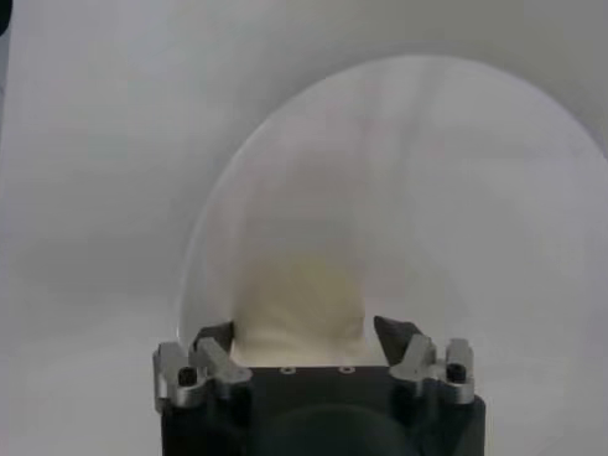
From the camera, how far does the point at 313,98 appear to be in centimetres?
22.8

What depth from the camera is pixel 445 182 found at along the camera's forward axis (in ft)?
0.882

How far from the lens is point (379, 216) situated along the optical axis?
0.851ft

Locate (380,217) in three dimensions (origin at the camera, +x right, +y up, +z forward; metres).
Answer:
(0.048, 0.007, 0.260)

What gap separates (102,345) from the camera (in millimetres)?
227

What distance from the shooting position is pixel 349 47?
260 mm

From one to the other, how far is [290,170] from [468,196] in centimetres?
12.4

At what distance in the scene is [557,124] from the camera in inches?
10.58

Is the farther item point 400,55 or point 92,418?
point 400,55

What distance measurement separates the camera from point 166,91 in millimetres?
234

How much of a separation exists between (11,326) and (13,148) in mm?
98

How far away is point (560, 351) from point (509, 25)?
0.231 meters

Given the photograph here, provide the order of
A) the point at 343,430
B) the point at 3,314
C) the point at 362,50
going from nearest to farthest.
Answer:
the point at 343,430 < the point at 3,314 < the point at 362,50

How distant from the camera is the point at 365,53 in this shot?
26.3 centimetres

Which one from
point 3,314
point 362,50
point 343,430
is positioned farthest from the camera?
point 362,50

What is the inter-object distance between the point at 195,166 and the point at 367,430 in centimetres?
17.1

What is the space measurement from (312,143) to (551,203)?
0.174 m

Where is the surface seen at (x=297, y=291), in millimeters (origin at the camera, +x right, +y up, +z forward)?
(-4, -38, 244)

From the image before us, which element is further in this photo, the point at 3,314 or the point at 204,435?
the point at 3,314

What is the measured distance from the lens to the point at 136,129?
23.1cm

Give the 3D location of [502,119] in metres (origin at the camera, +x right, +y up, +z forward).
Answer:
(0.127, 0.069, 0.265)

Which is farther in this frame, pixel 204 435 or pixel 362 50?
pixel 362 50
